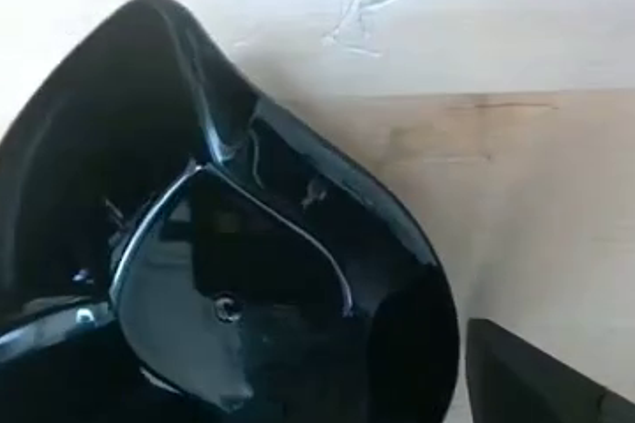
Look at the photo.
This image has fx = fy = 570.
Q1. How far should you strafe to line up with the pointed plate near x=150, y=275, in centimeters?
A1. 4.5 cm to the left.

